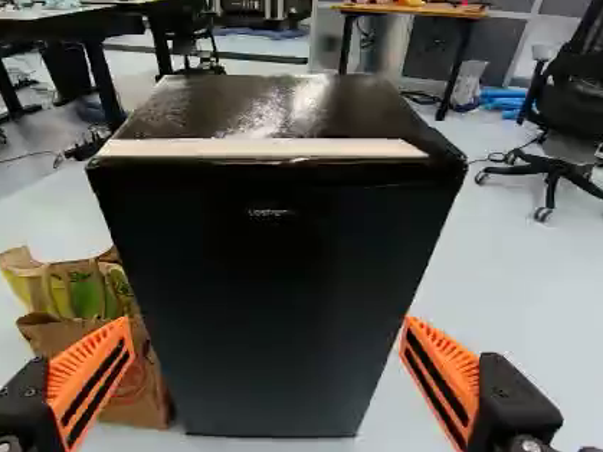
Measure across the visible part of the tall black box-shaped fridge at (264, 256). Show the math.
Actual size: about 43.4 cm
Endpoints: (121, 256), (429, 256)
Size in pixels = 429 - 121 = 308 px
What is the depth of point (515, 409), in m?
0.109
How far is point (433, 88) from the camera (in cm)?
288.6
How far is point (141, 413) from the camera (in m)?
0.907
